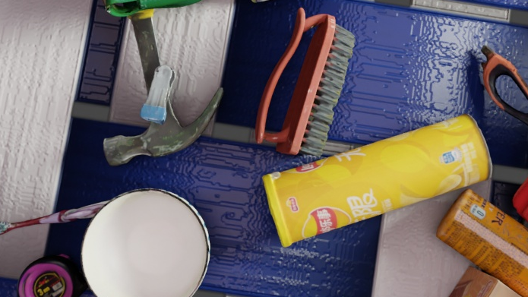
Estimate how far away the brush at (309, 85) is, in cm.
69.1
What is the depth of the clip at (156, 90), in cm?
67.5
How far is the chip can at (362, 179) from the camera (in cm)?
67.8
